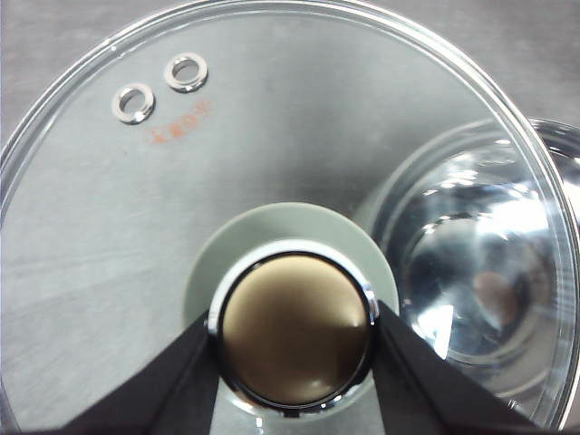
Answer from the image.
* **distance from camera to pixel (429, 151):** 311 mm
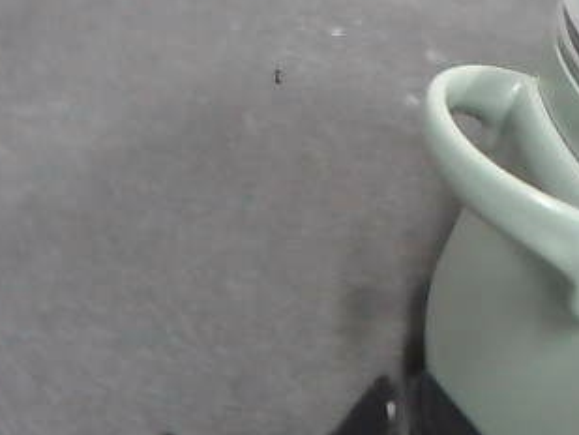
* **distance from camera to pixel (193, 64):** 466 mm
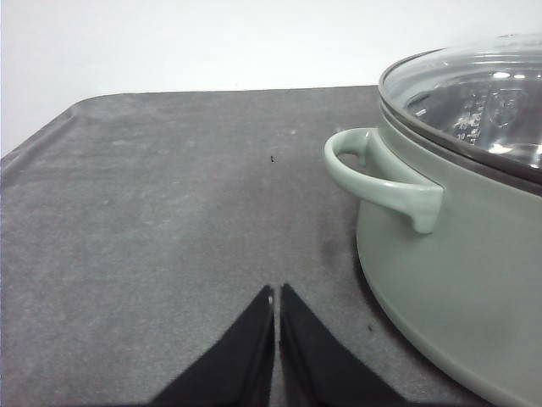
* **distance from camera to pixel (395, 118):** 196 mm
